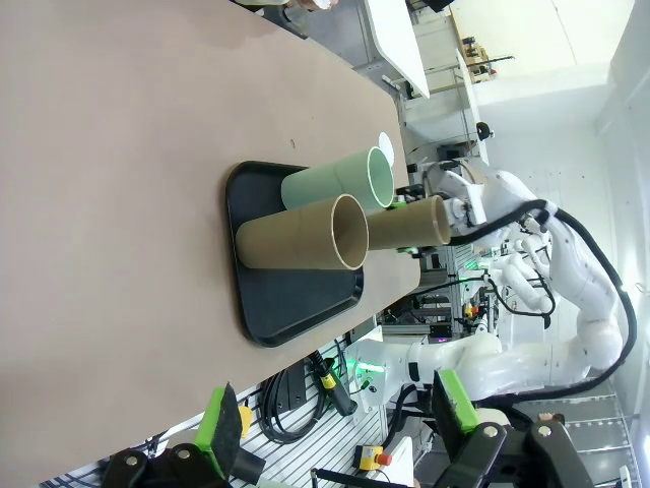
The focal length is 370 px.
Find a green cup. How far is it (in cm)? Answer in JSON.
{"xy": [362, 175], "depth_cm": 47.7}
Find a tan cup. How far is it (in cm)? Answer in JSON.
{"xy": [321, 234], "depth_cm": 38.7}
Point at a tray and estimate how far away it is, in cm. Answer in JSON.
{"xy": [282, 302], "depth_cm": 54.8}
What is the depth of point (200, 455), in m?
0.090
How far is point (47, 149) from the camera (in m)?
0.272
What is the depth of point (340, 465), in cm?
90.0
